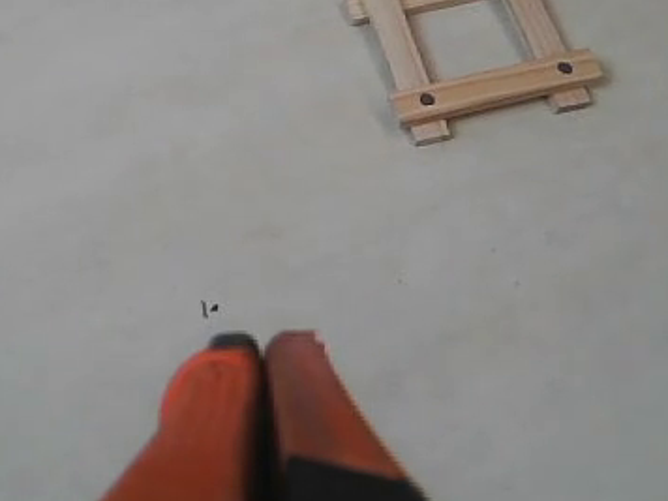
Q: So is point (346, 299) further from the camera than 21 cm, would you say? Answer yes or no.
A: Yes
Q: How long would a straight line from point (263, 128) to point (19, 55) be, in centimetres? Just the number.
A: 13.8
Q: Tell me the distance between the camera and point (44, 68). I need it in centimetres. Just the number.
A: 46.8
Q: Camera distance of point (194, 77), in centimetres? Just the number.
A: 47.3
